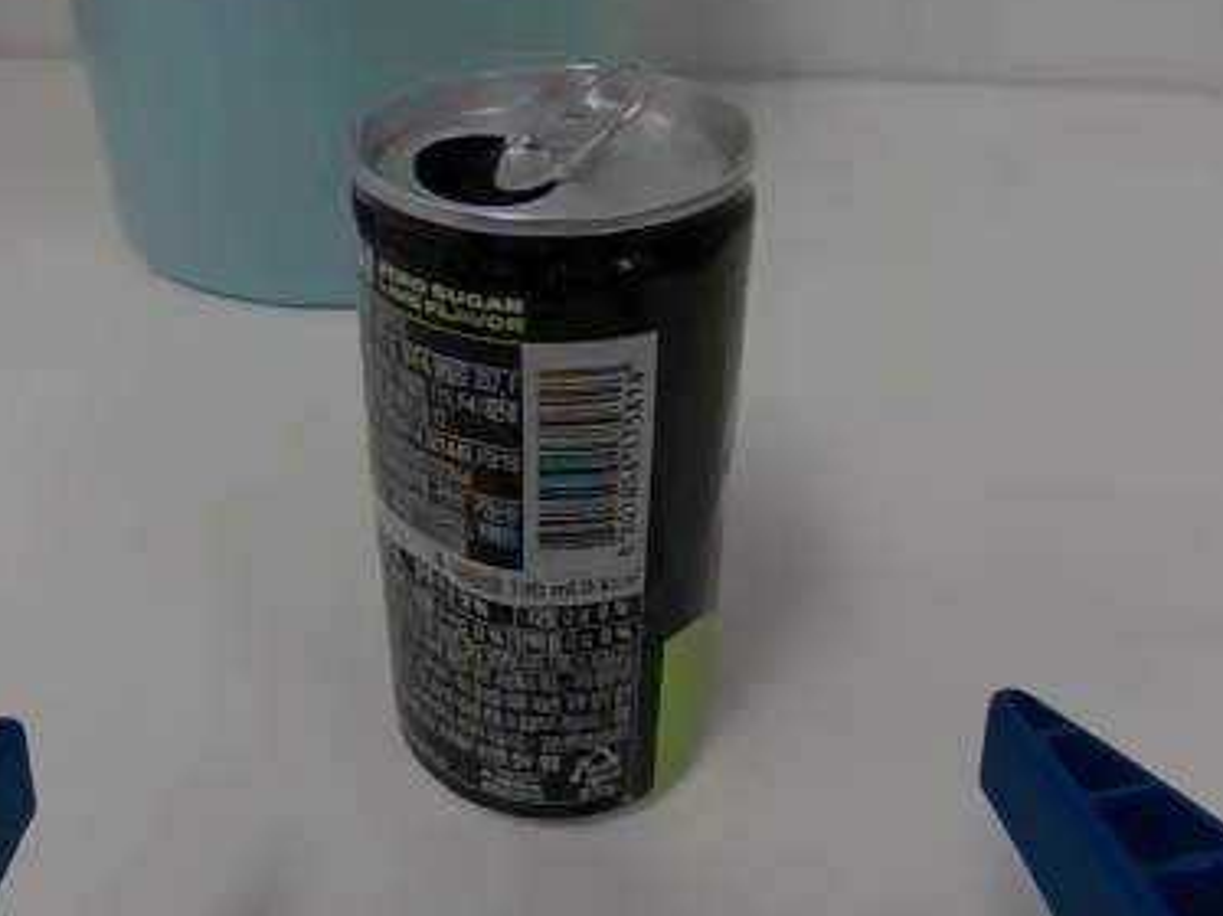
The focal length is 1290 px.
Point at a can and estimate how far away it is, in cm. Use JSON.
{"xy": [554, 322], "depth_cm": 15.1}
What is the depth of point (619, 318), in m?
0.152
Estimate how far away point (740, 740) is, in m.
0.211
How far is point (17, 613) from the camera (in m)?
0.240
